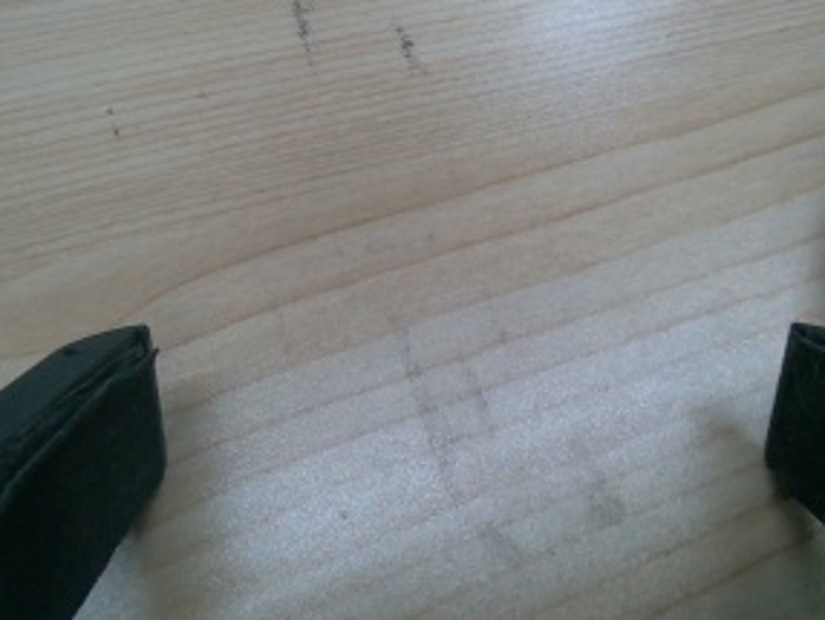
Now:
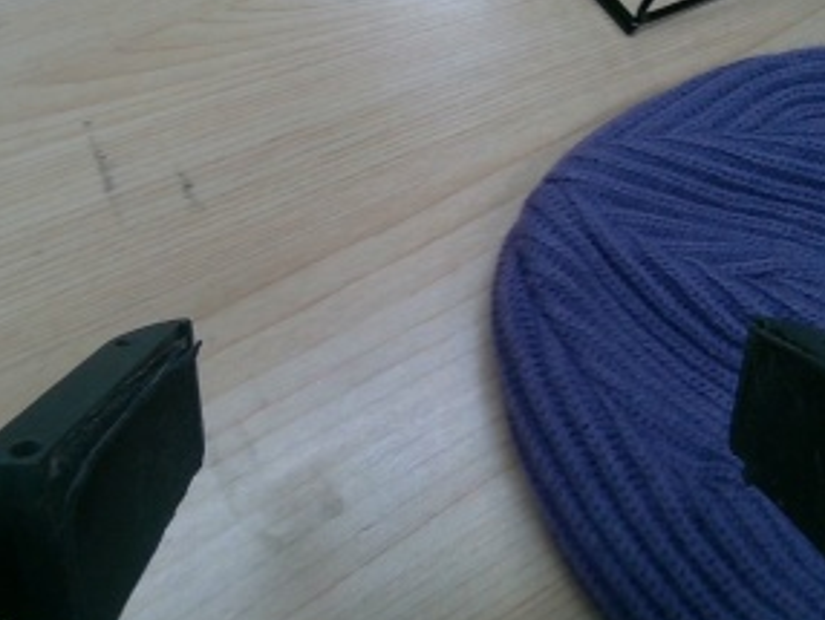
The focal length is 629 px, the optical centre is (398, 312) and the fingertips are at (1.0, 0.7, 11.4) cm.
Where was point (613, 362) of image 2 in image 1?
out of view
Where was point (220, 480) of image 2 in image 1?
[431, 437]
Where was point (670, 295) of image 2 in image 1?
out of view
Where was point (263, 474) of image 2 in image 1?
[498, 440]
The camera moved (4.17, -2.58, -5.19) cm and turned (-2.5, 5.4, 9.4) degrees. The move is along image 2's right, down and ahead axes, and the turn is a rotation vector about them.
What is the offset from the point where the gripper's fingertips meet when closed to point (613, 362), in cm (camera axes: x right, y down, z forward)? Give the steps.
Match in image 1: out of view, so can't triangulate
Depth by eye ≈ 15.1 cm
Right of the camera = (x - centre x) * depth / focal length = (613 - 398) * 15.1 / 629 = 5.2 cm
Down from the camera = (y - centre y) * depth / focal length = (362 - 312) * 15.1 / 629 = 1.2 cm
Offset = (right, down, depth) - fingertips = (5.2, 1.2, 15.1) - (1.0, 0.7, 11.4) = (4.2, 0.5, 3.7) cm
Between the fingers? no
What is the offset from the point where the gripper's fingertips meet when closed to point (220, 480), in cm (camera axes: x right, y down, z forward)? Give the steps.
Match in image 1: (431, 437)
Lens distortion: small
Corrected for the turn = (431, 437) rotated by (2.5, -5.4, -9.4) degrees = (389, 406)
Disparity in x = 389 - 220 = 169 px
Pixels from centre = 389 - 398 = -9 px
Depth = (focal length * move right - pixels from centre * move ahead) / disparity = (629 * 4.17 - (-9) * (-5.19)) / 169 = (2622.93 - 46.71) / 169 = 2576.22 / 169 = 15.2 cm
Right of the camera = (x - centre x) * depth / focal length = (220 - 398) * 15.2 / 629 = -4.3 cm
Down from the camera = (y - centre y) * depth / focal length = (480 - 312) * 15.2 / 629 = 4.1 cm
Offset = (right, down, depth) - fingertips = (-4.3, 4.1, 15.2) - (1.0, 0.7, 11.4) = (-5.3, 3.4, 3.8) cm
Between the fingers? no
